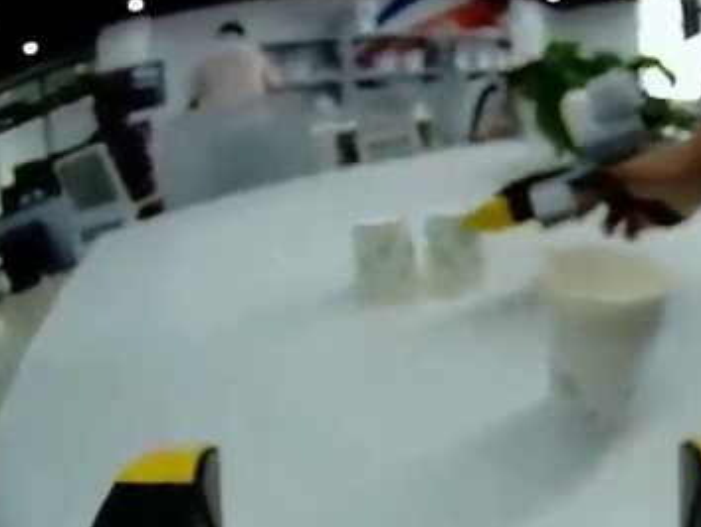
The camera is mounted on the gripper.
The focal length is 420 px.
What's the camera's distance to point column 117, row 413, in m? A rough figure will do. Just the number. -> 0.32
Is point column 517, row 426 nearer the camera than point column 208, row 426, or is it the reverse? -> point column 517, row 426
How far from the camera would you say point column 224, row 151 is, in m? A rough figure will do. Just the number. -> 1.10
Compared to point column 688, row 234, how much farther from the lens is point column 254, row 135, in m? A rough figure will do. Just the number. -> 0.67
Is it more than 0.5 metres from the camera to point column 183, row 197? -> Yes
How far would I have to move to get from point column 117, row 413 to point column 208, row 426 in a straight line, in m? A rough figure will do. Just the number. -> 0.11
